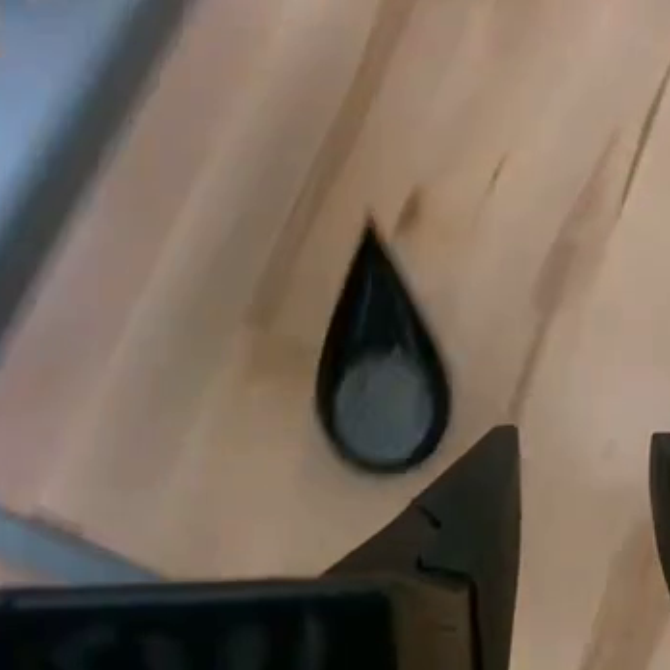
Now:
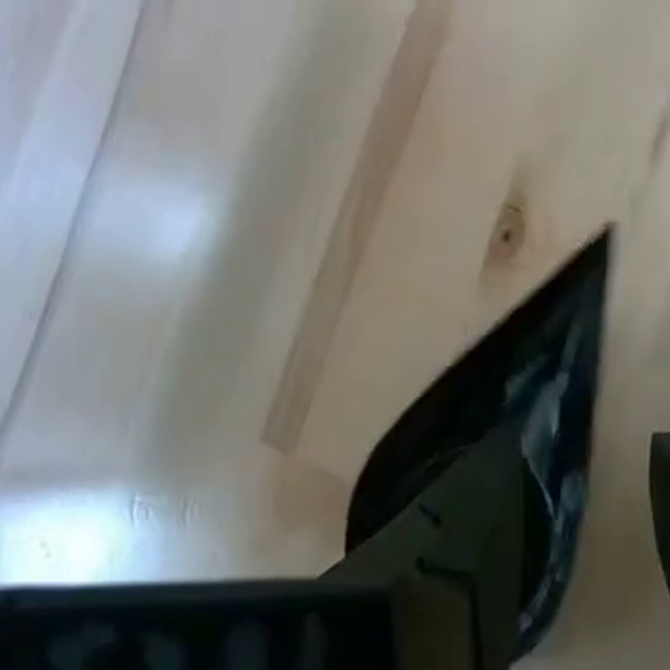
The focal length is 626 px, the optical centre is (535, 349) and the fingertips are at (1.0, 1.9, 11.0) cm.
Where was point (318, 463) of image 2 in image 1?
[285, 333]
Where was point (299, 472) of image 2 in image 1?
[271, 341]
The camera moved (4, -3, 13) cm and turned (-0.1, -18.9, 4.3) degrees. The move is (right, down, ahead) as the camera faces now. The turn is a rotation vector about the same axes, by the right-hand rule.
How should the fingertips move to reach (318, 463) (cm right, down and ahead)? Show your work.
Match in image 1: (285, 333)
Lens distortion: small
Without the rotation = (285, 333) rotated by (0.1, 18.9, -4.3) degrees = (503, 343)
Disparity in x = 503 - 318 = 185 px
Pixels from centre = 503 - 535 = -32 px
Depth = (focal length * move right - pixels from centre * move ahead) / disparity = (626 * 4 - (-32) * 13) / 185 = (2504 - (-416)) / 185 = 2920 / 185 = 15.8 cm
Right of the camera = (x - centre x) * depth / focal length = (318 - 535) * 15.8 / 626 = -5.5 cm
Down from the camera = (y - centre y) * depth / focal length = (463 - 349) * 15.8 / 626 = 2.9 cm
From the fingertips = (right, down, depth) - fingertips = (-5.5, 2.9, 15.8) - (1.0, 1.9, 11.0) = (-6.5, 1.0, 4.8) cm
Between the fingers? no
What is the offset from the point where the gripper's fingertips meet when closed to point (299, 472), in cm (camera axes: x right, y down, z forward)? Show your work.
Match in image 1: (271, 341)
Lens distortion: small
Without the rotation = (271, 341) rotated by (0.1, 18.9, -4.3) degrees = (492, 351)
Disparity in x = 492 - 299 = 193 px
Pixels from centre = 492 - 535 = -43 px
Depth = (focal length * move right - pixels from centre * move ahead) / disparity = (626 * 4 - (-43) * 13) / 193 = (2504 - (-559)) / 193 = 3063 / 193 = 15.9 cm
Right of the camera = (x - centre x) * depth / focal length = (299 - 535) * 15.9 / 626 = -6.0 cm
Down from the camera = (y - centre y) * depth / focal length = (472 - 349) * 15.9 / 626 = 3.1 cm
From the fingertips = (right, down, depth) - fingertips = (-6.0, 3.1, 15.9) - (1.0, 1.9, 11.0) = (-7.0, 1.2, 4.9) cm
Between the fingers? no
